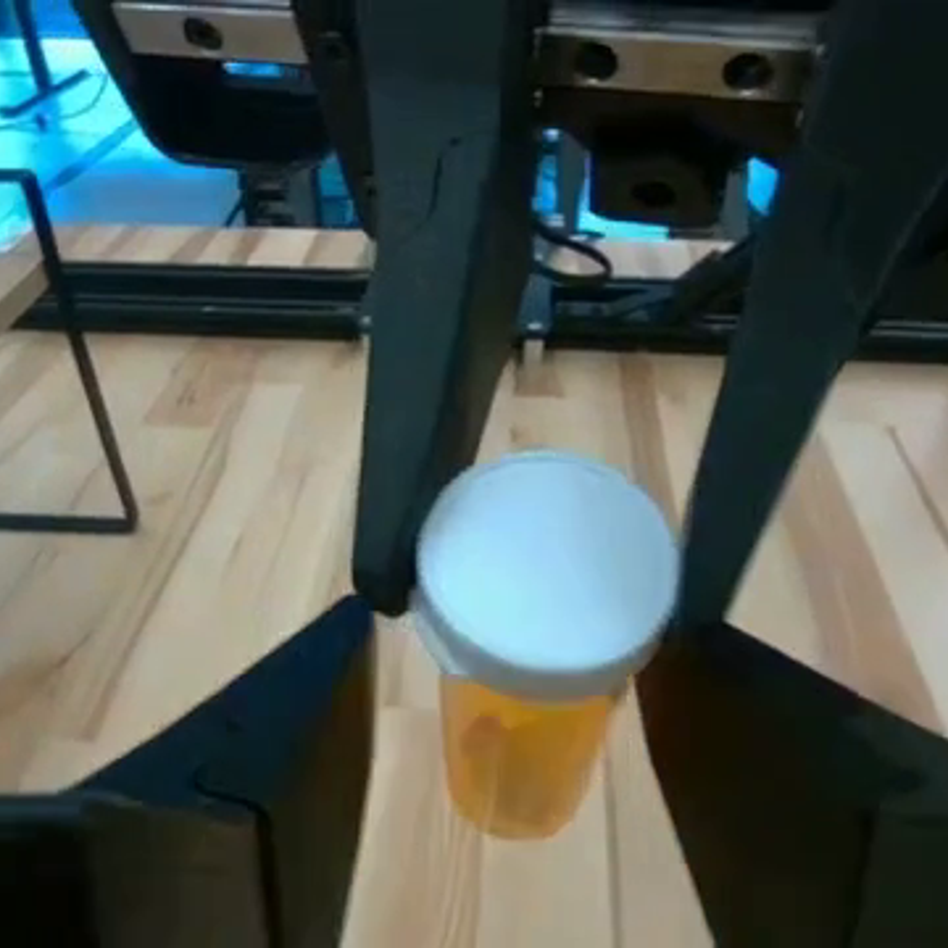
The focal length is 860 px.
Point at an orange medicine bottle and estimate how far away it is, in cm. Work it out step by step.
Pixel: (549, 551)
Edges: (417, 587), (624, 685)
Span in the image = √((624 − 417)² + (685 − 587)²) = 229 px
True span ≈ 2.3 cm
Distance from the camera = focal length × true span / span in the image = 860 × 2.3 / 229 = 8.6 cm
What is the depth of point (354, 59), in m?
0.111
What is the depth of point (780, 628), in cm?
38.0
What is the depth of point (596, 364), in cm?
56.2
